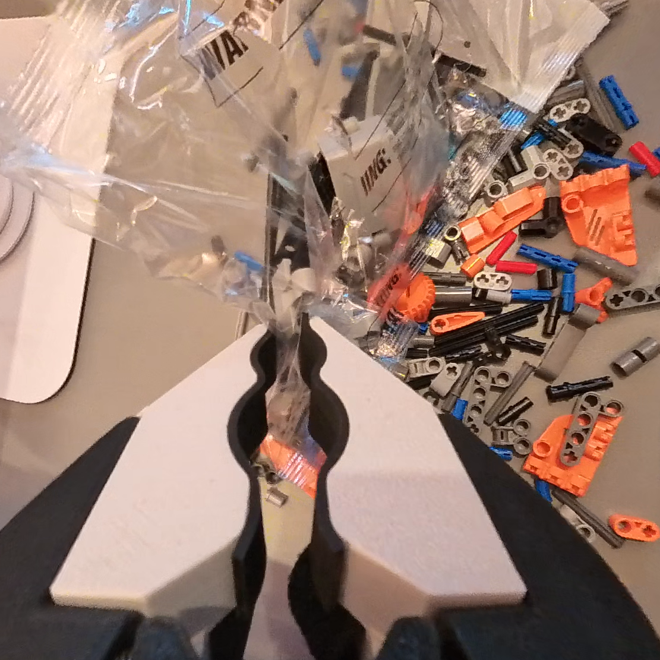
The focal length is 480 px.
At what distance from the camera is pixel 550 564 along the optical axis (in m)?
0.067

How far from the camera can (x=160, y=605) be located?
58 millimetres

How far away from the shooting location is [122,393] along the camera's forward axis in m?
0.252

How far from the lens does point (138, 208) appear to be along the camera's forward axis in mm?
118

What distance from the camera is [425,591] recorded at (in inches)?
2.43

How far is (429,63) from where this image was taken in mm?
182

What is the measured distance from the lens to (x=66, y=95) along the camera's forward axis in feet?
0.372

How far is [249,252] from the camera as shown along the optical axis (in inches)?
5.43

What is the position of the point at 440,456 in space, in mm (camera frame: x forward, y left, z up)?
(85, -19, -23)

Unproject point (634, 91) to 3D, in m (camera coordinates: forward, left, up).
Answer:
(0.223, -0.124, 0.096)

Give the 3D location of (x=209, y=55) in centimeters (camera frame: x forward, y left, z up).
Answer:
(12.2, 3.1, 6.6)

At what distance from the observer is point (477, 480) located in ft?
0.265
